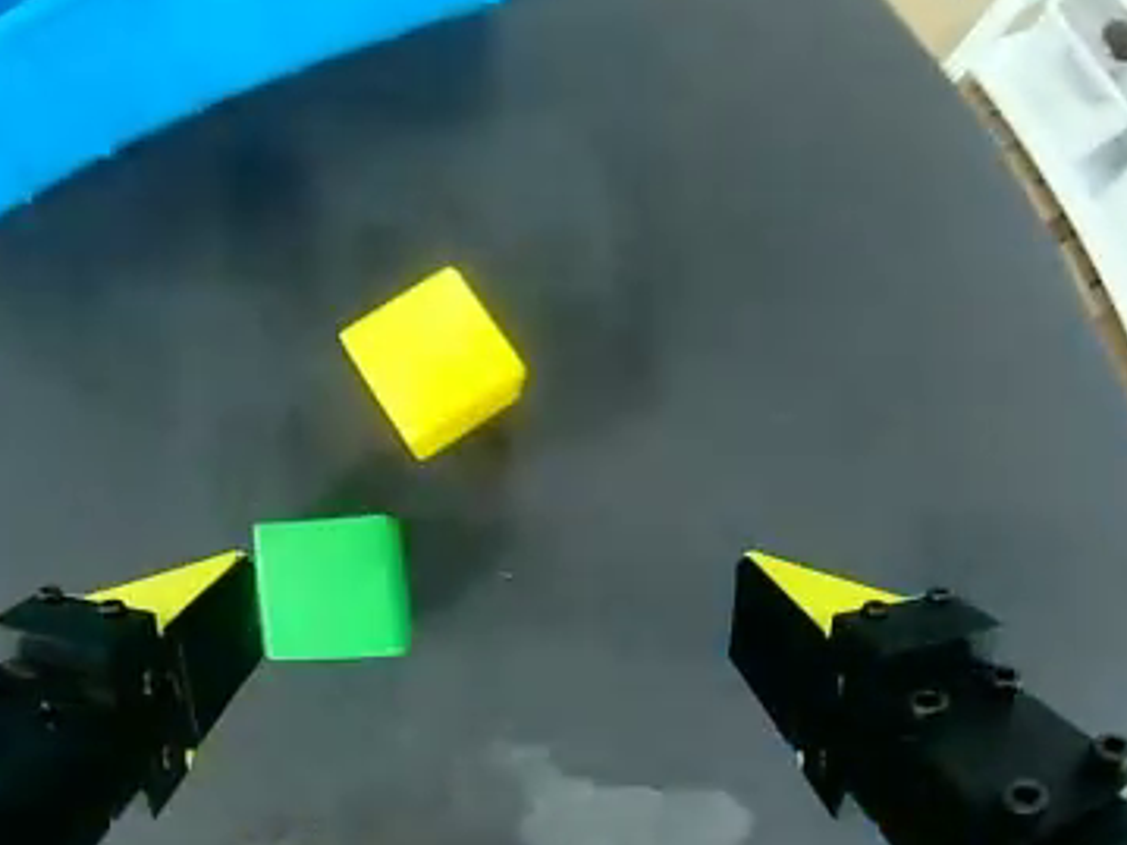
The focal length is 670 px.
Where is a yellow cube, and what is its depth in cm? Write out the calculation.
Position in the image: (441, 369)
Edge pixels: (376, 399), (492, 325)
Size in the image = sqrt((492 - 376)^2 + (399 - 325)^2) = 138 px
True size ≈ 2.9 cm
Distance = focal length * true size / size in the image = 670 * 2.9 / 138 = 14.1 cm
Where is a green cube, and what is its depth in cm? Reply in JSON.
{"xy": [328, 573], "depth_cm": 12.5}
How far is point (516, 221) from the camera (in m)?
0.181
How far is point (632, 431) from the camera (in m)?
0.164
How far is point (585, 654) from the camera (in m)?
0.147
